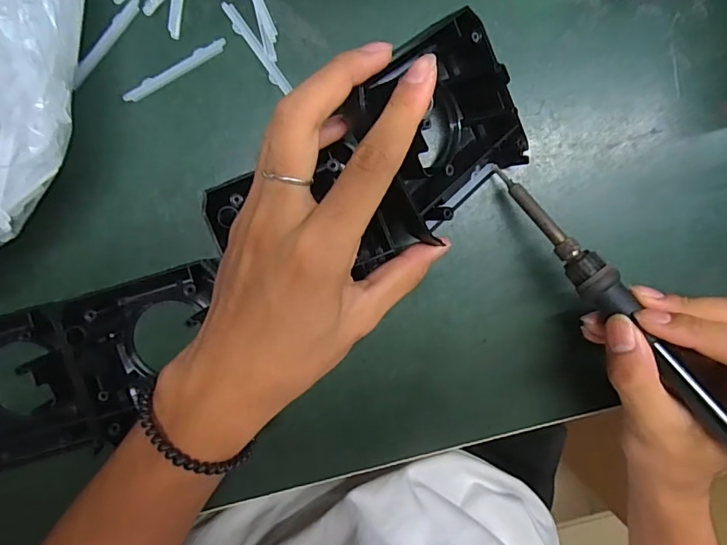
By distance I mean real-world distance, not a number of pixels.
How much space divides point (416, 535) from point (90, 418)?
8.94 inches

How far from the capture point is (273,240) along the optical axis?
0.198m

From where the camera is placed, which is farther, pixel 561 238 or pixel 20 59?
pixel 561 238

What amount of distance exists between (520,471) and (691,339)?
28.5 cm

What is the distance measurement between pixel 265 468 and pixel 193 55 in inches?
9.88

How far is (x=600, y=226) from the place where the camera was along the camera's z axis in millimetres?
297

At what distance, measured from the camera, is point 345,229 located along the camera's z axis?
0.194 meters

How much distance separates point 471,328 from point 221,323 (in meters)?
0.156

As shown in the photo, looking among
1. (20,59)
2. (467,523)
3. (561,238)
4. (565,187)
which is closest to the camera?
(20,59)

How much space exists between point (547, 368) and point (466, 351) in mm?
52

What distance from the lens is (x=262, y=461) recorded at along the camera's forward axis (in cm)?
30.5

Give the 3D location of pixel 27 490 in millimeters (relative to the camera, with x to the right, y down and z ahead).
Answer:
(-258, 168, 379)

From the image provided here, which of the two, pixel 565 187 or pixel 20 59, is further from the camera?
pixel 565 187

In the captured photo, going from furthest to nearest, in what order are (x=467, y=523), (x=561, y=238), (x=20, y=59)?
(x=467, y=523), (x=561, y=238), (x=20, y=59)

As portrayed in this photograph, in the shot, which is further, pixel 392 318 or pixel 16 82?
pixel 392 318

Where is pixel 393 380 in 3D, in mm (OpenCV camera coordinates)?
(19, 68, 304)

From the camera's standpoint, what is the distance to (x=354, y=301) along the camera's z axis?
0.748ft

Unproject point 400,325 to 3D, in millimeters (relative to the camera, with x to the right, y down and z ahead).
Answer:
(23, 33, 302)

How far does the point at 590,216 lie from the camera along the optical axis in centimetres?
29.7

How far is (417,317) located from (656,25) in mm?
227

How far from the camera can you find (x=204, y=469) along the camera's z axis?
225mm

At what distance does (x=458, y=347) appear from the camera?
0.997ft

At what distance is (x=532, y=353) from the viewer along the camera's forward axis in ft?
1.002
